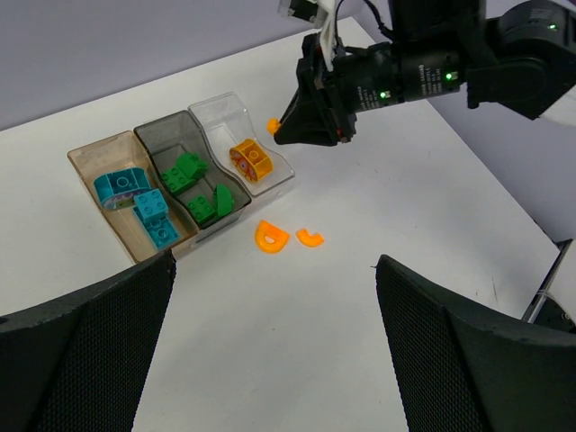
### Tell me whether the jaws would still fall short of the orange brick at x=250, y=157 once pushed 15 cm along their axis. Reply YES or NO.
YES.

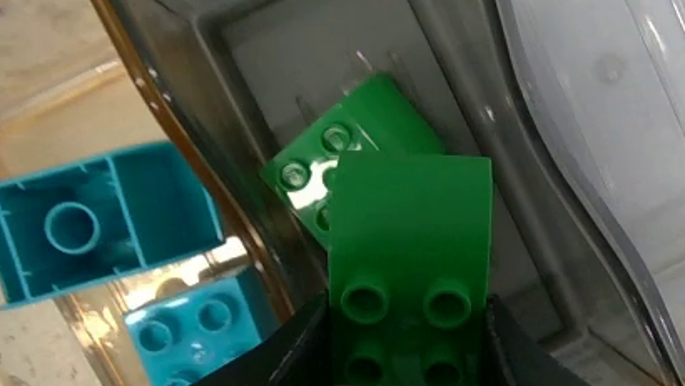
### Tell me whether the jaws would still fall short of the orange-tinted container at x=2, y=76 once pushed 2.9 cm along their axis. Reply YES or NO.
YES.

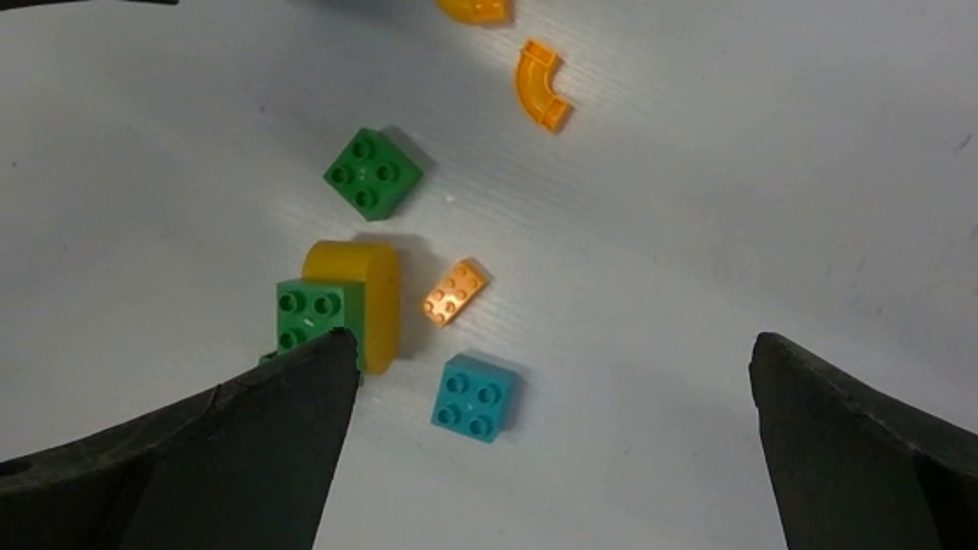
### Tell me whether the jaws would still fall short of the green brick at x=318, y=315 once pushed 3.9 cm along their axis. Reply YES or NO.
YES.

